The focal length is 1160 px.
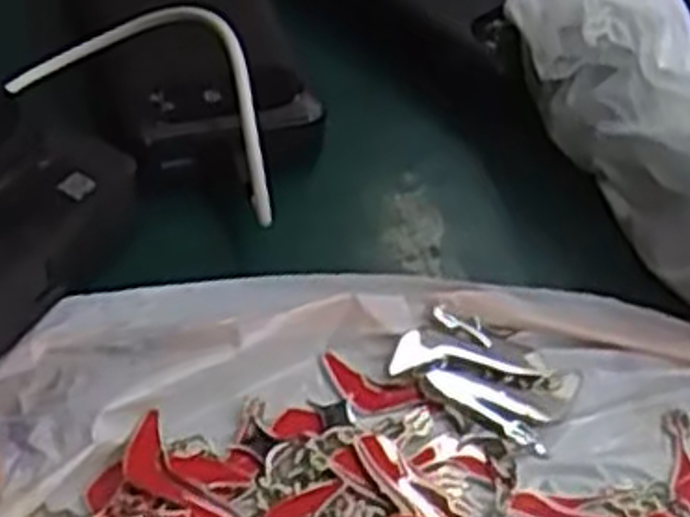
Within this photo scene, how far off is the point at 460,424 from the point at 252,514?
6.7 centimetres

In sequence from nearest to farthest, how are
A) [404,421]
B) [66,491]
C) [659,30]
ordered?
[66,491]
[404,421]
[659,30]

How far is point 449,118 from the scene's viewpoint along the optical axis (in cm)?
51.7

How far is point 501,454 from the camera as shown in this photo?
1.091 feet

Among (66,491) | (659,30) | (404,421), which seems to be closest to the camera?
(66,491)

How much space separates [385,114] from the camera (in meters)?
0.51

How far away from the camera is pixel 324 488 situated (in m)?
0.31

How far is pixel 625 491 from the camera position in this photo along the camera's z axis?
1.083 feet

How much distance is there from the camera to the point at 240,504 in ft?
1.02

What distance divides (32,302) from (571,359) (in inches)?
6.39

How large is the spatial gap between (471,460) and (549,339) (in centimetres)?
5.3

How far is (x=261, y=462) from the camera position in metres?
0.32

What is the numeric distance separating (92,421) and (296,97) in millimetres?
145

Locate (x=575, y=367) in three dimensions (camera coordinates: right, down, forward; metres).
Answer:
(0.068, 0.032, 0.359)

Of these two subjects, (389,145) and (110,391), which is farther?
(389,145)

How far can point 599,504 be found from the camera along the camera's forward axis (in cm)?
32.7

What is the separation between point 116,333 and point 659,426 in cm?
16.0

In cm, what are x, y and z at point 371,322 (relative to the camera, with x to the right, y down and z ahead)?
(0.7, 1.9, 35.5)

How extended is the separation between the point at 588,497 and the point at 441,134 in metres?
0.22

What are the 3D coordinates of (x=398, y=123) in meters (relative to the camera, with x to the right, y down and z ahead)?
(0.023, -0.060, 0.515)

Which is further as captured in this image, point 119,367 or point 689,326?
point 689,326

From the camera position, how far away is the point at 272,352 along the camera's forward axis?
1.119 feet

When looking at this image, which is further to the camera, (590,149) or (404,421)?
(590,149)
